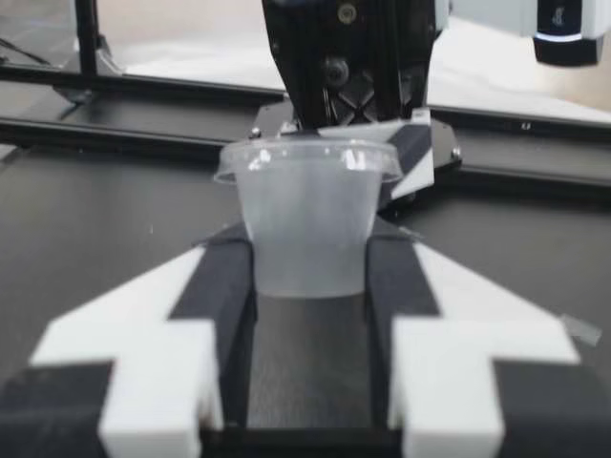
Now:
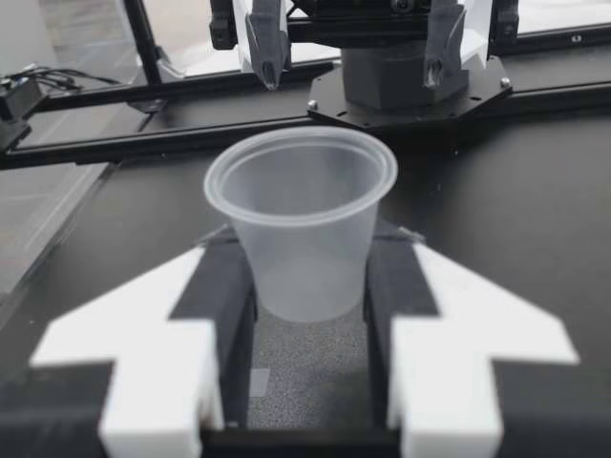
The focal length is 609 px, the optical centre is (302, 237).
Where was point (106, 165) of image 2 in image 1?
[13, 148]
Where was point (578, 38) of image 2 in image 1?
[527, 126]
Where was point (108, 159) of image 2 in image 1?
[17, 143]
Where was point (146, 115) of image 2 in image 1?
[71, 105]
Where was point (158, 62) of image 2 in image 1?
[98, 52]
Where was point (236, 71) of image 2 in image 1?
[180, 80]
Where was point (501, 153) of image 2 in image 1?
[443, 224]
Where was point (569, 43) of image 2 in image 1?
[518, 129]
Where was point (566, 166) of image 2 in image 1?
[506, 252]
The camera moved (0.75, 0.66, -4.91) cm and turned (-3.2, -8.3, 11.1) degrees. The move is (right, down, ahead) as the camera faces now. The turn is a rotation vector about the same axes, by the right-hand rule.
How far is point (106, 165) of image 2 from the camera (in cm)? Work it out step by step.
Same point in image 1: (13, 148)
Lens distortion: small
Corrected for the turn = (13, 148) rotated by (3.2, 8.3, -11.1) degrees = (99, 166)
Parallax in x = 99 - 106 = -7 px, too small to triangulate
Estimated depth ≈ 69.5 cm
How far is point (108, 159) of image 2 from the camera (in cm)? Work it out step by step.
Same point in image 1: (17, 143)
Lens distortion: small
Corrected for the turn = (17, 143) rotated by (3.2, 8.3, -11.1) degrees = (101, 160)
Parallax in x = 101 - 108 = -7 px, too small to triangulate
Estimated depth ≈ 69.1 cm
